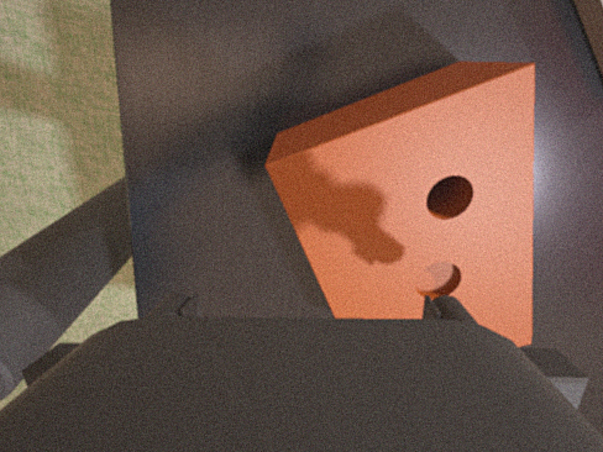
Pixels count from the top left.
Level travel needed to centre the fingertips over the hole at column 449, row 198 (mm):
70
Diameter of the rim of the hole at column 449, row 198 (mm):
20
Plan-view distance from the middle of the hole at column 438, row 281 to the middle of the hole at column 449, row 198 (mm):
45
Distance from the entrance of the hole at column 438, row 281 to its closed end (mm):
5
